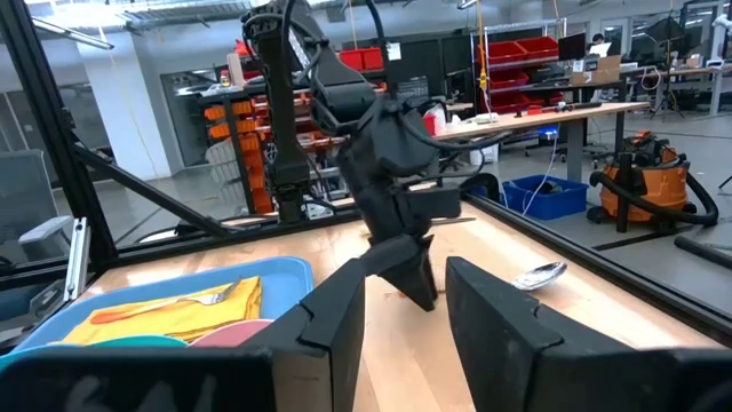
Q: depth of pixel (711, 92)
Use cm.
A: Approx. 488.5 cm
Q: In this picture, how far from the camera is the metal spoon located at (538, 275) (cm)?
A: Approx. 43.1 cm
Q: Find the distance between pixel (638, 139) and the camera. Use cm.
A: Approx. 230.9 cm
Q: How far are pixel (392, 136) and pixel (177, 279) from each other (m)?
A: Approx. 0.405 m
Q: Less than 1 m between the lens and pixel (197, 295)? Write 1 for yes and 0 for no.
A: 1
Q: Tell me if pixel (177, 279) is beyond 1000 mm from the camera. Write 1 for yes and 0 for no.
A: 0
